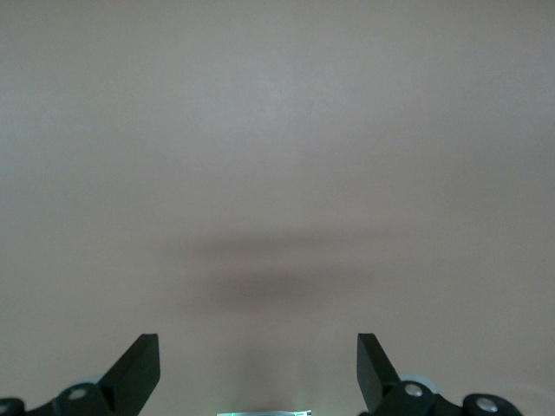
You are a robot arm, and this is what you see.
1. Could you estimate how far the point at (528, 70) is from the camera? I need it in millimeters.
It's about 565 mm away.
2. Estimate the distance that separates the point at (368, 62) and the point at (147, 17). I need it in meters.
It comes to 0.373 m.
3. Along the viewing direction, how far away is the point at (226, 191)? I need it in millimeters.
600 mm or so.
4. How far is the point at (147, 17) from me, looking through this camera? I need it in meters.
I'd estimate 0.549 m.
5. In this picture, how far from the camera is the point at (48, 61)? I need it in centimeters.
56.0 cm from the camera.
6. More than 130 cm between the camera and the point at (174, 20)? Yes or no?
no
